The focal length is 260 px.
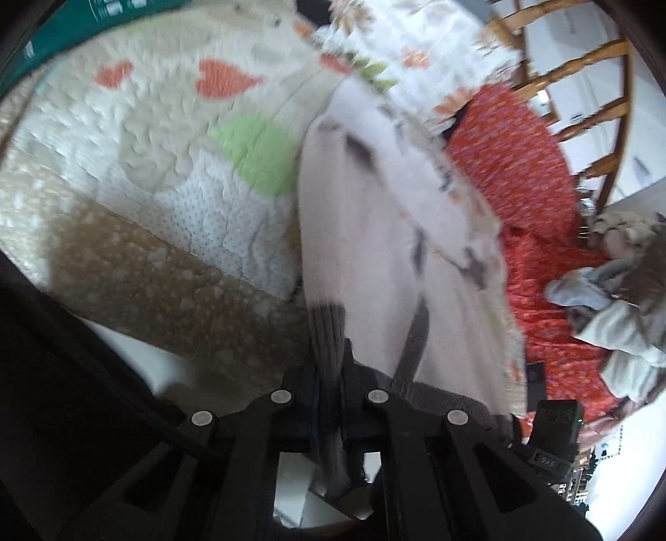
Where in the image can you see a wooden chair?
(572, 66)

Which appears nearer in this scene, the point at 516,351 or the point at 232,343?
the point at 232,343

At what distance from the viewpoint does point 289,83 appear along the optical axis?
27.5cm

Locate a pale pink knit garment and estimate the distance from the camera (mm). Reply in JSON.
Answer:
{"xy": [374, 232], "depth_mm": 279}

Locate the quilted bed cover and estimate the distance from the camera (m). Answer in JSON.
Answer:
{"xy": [137, 175], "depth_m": 0.137}

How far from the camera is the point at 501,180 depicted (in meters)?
0.703

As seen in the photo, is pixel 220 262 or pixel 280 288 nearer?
pixel 220 262

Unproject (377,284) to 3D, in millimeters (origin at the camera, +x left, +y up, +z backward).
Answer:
(-48, -6, -254)

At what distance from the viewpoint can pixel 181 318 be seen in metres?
0.162

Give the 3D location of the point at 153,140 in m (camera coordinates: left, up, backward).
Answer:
(0.139, 0.110, -0.144)

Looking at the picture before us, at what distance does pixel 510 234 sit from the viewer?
2.627 feet

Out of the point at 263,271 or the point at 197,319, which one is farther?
the point at 263,271

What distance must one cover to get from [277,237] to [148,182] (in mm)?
117

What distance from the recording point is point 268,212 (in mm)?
207

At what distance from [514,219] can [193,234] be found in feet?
3.490

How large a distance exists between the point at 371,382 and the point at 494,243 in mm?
811

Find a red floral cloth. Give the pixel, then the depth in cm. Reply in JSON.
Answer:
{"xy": [520, 175], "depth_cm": 65.1}

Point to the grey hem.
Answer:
[328,328]

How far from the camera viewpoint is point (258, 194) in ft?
0.661

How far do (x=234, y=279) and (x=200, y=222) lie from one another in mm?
51

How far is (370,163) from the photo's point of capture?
0.321 meters

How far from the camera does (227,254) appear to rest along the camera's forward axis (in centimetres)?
18.4
